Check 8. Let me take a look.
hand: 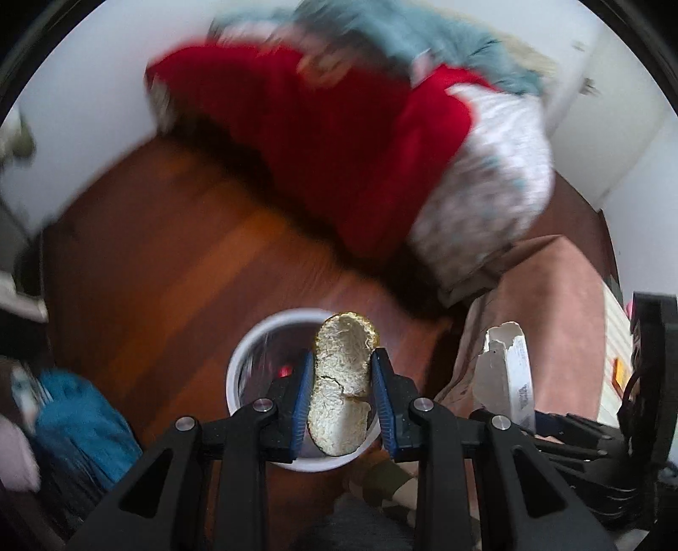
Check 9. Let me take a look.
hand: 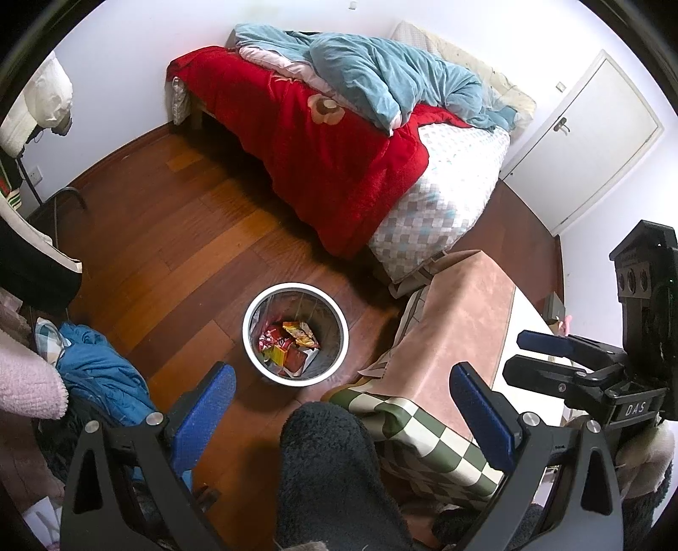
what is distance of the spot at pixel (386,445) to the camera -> That's 0.457 m.
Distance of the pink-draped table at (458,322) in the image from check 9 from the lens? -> The camera is 0.520 m from the pink-draped table at (458,322) in the image from check 9.
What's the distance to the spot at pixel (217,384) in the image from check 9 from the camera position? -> The spot at pixel (217,384) in the image from check 9 sits about 0.093 m away.
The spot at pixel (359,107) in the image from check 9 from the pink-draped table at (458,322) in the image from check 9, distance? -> Approximately 0.629 m.
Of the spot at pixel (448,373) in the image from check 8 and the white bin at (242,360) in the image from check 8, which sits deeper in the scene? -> The farther one is the spot at pixel (448,373) in the image from check 8.
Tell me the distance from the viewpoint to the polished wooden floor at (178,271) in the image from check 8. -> Roughly 0.684 m.
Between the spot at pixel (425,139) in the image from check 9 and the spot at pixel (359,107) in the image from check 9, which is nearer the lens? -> It's the spot at pixel (359,107) in the image from check 9.
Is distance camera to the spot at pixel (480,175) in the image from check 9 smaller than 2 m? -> Yes.
